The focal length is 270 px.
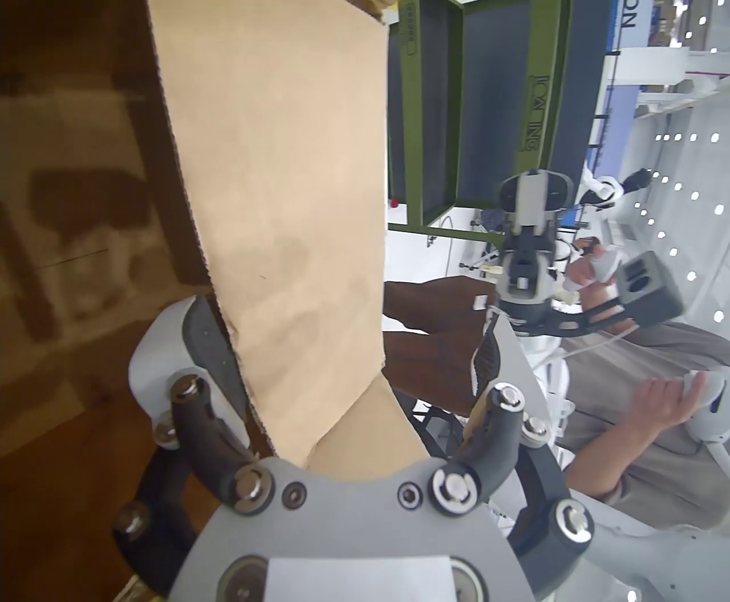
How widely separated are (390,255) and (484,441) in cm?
170.3

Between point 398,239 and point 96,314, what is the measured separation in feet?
5.626

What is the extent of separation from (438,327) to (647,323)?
1.859 feet

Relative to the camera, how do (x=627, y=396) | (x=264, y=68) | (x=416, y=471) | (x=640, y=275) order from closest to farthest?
(x=416, y=471)
(x=264, y=68)
(x=640, y=275)
(x=627, y=396)

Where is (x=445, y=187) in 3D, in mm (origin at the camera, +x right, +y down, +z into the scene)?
(376, -483, 1124)

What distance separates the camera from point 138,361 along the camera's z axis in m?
0.082

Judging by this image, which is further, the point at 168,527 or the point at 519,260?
the point at 519,260

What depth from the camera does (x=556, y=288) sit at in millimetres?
266

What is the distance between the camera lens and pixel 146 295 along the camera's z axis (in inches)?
8.32

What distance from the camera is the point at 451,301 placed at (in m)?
0.758

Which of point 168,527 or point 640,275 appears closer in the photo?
point 168,527

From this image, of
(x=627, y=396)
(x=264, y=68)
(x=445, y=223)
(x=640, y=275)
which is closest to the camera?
(x=264, y=68)

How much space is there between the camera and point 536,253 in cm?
24.5

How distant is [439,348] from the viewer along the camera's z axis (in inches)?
28.08

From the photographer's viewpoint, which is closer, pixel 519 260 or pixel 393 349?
pixel 519 260

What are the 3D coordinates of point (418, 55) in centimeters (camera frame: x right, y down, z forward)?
(17.1, -66.7, 69.4)

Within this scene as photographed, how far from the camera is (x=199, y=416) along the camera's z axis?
7.2 cm

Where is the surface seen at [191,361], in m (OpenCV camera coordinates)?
(-0.051, 0.018, 0.084)

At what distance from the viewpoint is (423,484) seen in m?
0.060

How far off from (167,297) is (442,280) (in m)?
0.736

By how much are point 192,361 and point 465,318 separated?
71.8cm

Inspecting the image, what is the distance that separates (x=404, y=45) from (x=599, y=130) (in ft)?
15.740

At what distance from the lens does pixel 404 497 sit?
0.061m
